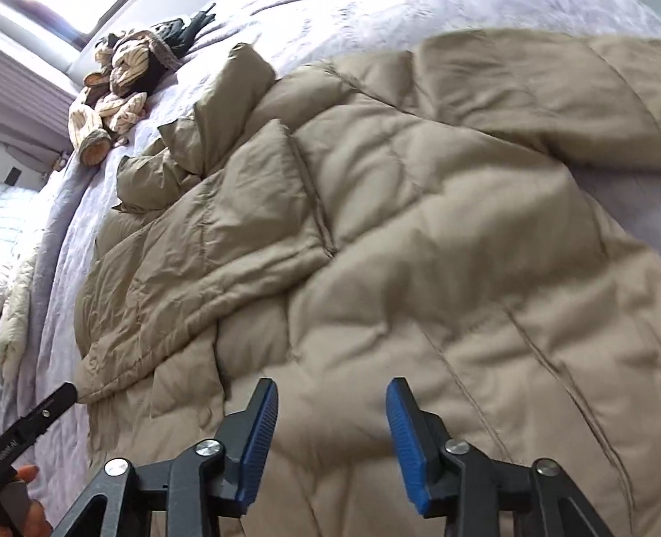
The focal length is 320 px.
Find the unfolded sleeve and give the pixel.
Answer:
[597,100]

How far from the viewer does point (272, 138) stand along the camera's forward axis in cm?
21.6

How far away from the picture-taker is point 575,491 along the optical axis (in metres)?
0.045

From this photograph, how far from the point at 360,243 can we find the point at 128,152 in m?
0.618

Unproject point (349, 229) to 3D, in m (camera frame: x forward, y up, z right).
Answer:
(0.191, 0.023, 0.011)

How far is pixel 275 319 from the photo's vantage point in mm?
191

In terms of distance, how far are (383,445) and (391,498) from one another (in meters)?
0.026

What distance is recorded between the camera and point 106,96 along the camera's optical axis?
24.95 inches

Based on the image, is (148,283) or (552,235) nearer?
(552,235)

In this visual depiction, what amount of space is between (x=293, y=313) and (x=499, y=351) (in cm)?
11.7

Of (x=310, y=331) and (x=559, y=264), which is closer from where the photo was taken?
(x=559, y=264)

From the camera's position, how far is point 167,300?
221 millimetres

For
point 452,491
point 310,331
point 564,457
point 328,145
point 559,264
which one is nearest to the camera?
point 452,491

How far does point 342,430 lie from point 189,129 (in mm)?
301

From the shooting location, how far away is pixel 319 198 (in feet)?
0.687

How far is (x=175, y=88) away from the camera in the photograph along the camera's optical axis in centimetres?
54.2

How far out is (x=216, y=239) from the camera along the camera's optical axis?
8.31 inches

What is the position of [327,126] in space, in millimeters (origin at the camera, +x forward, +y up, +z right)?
(229, 110, -2)
